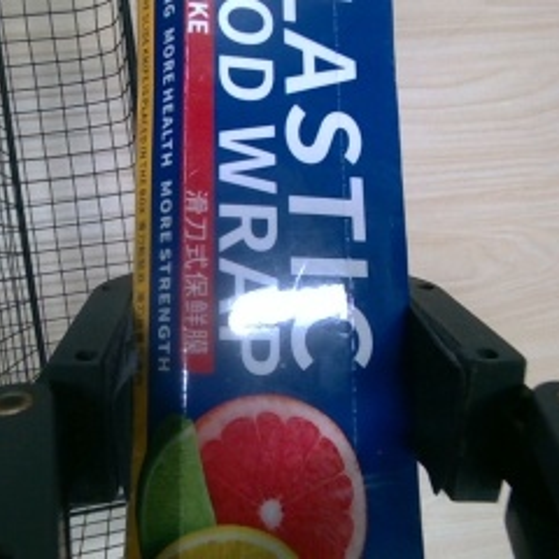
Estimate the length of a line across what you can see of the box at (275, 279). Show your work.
Actual size ~ 4.7 cm
Endpoints: (136, 279), (406, 279)
Size in the image = 406 - 136 = 270 px
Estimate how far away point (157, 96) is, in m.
0.088
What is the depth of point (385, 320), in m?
0.087
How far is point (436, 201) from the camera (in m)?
0.351
